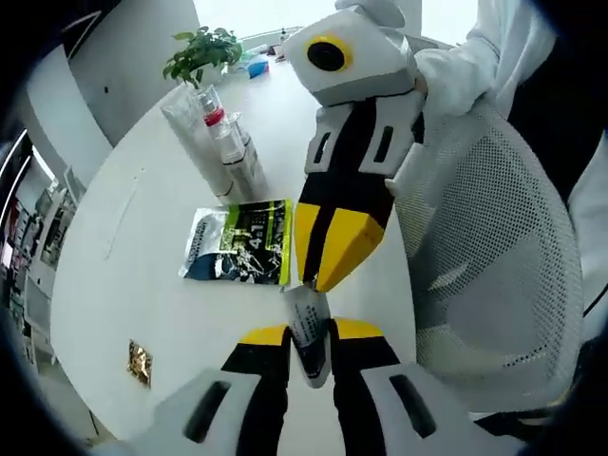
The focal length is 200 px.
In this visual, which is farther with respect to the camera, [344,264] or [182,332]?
[182,332]

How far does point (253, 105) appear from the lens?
1.556 ft

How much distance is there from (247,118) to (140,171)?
0.348 meters

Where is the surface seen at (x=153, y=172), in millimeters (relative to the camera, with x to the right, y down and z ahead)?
(-394, -141, 388)

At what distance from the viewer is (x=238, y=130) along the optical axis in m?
0.218

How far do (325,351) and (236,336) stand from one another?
0.478 ft

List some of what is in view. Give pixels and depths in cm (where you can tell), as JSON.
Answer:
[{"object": "white squeeze tube", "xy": [305, 323], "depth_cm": 9.8}, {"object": "white table", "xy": [123, 256]}, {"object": "white mesh chair", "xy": [495, 275]}, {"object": "potted plant", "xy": [200, 53]}, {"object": "small gold packet", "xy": [139, 360]}]

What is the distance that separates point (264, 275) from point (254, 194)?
0.116m

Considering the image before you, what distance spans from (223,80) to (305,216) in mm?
997

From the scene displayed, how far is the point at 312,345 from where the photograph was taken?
96mm

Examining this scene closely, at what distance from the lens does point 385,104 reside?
10.2 centimetres

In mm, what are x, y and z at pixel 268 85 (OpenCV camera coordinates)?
(-136, -488, 559)

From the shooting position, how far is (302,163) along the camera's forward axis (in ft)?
1.057

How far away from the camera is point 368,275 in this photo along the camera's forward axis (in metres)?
0.220

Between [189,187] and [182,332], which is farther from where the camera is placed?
[189,187]

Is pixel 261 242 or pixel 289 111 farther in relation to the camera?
pixel 289 111

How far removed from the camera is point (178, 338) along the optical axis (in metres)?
0.196

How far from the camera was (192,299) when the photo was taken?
22.3 centimetres
